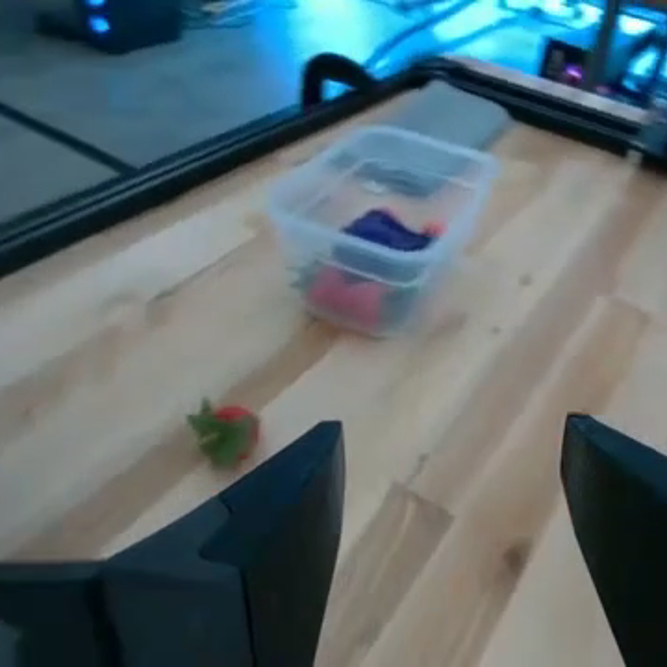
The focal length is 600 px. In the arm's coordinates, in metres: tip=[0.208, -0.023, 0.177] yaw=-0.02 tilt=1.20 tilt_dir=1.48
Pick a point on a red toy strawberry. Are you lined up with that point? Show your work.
Red toy strawberry: at (226, 427)
Where the gripper would land, going straight down: below the picture
Offset right in the picture ~ -0.071 m
Offset up in the picture ~ 0.143 m
Picture right, in the arm's axes = (cos(yaw), sin(yaw)) = (cos(-0.02), sin(-0.02)) = (1.000, -0.020)
Picture up, in the arm's axes = (-sin(yaw), cos(yaw)) = (0.020, 1.000)
Move = offset right * picture right + offset up * picture up = -0.071 * (1.000, -0.020) + 0.143 * (0.020, 1.000) = (-0.068, 0.144) m
New position = tip + move = (0.208, -0.023) + (-0.068, 0.144) = (0.140, 0.121) m
Length of the move = sqrt((-0.068)**2 + 0.144**2) = 0.159 m
Lined up (within 0.02 m)? 0.159 >= 0.02, so no
